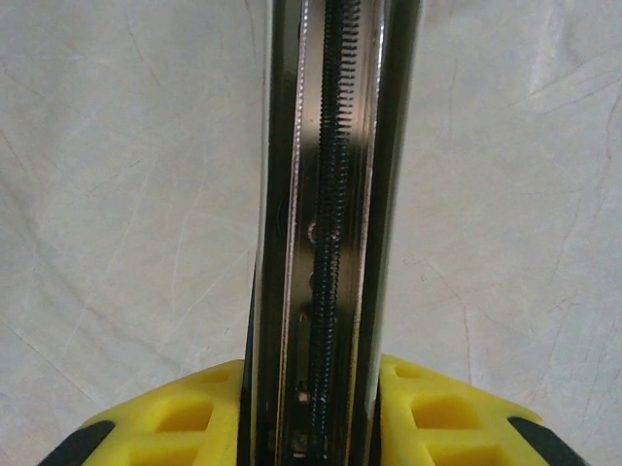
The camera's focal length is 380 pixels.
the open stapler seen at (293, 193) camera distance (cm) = 5.9
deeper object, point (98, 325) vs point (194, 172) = point (98, 325)
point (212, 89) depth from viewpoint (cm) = 11.5
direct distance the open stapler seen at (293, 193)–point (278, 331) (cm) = 2.3
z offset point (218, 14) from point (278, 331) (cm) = 4.0
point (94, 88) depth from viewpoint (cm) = 11.6
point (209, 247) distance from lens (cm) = 14.8
